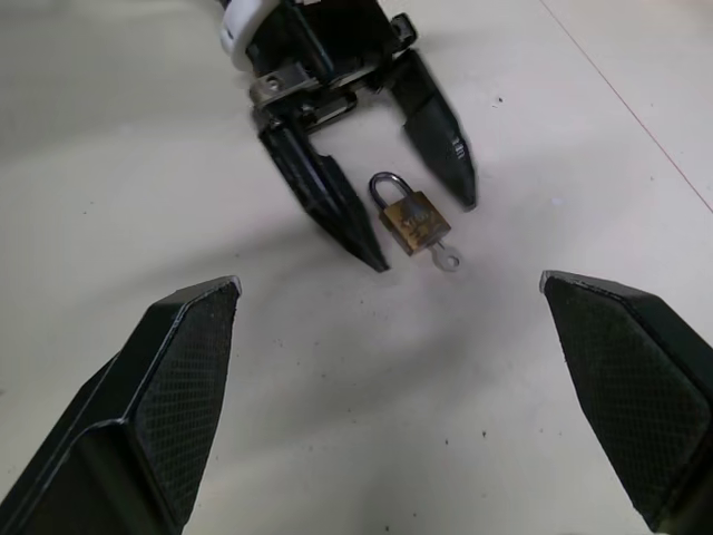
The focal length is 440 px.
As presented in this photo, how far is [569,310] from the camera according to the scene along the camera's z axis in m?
0.092

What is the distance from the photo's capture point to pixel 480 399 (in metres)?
0.172

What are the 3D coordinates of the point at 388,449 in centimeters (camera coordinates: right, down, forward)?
(1.3, 6.6, 15.8)

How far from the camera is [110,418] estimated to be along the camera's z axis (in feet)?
0.185

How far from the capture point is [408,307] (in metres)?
0.188

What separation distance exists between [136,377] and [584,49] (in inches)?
13.24

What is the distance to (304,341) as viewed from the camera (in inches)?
6.71

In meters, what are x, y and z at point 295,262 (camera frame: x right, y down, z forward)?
(-0.024, -0.002, 0.188)

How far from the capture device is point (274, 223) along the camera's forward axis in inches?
7.68

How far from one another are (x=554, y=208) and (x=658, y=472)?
183 millimetres

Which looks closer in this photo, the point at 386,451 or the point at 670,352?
the point at 670,352

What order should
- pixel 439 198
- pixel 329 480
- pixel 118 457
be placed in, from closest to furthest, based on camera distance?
pixel 118 457, pixel 329 480, pixel 439 198

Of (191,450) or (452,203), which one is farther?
(452,203)

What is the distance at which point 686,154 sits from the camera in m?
0.270

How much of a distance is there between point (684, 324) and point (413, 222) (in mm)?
133

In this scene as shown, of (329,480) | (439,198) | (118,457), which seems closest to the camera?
(118,457)

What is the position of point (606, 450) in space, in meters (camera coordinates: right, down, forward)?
(0.048, 0.034, 0.081)

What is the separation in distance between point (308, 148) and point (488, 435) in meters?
0.131

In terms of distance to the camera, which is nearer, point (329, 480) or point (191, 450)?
point (191, 450)

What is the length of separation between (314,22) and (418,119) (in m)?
0.065

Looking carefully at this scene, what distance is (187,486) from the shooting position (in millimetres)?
72

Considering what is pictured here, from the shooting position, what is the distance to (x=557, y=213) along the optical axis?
228 mm

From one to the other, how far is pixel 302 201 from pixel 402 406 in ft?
0.295
